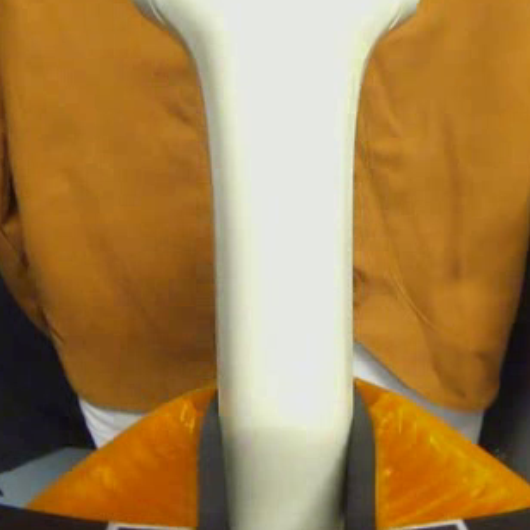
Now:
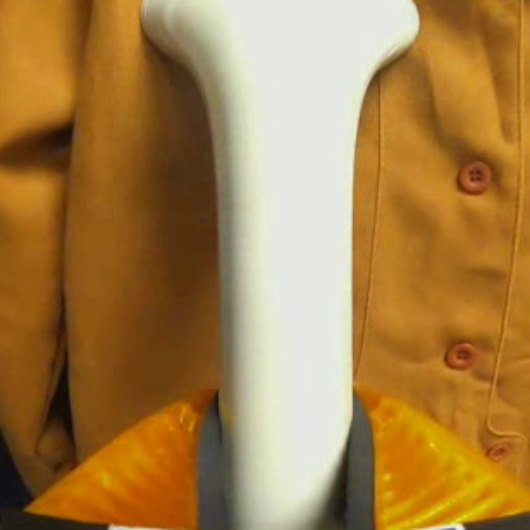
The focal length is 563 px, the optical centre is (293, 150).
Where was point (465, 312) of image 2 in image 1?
hidden
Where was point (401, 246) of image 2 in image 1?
out of view
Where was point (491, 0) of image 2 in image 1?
out of view
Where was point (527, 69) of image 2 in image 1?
out of view
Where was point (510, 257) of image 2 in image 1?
out of view
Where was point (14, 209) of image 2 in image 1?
out of view
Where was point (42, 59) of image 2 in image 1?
out of view
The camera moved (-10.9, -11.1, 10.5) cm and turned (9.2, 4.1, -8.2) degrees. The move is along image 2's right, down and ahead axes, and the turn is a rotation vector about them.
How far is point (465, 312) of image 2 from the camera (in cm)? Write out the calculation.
Same point in image 1: hidden, so can't triangulate
Depth ≈ 23.8 cm
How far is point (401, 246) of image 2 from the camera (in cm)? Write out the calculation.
Same point in image 1: out of view, so can't triangulate
Depth ≈ 23.8 cm
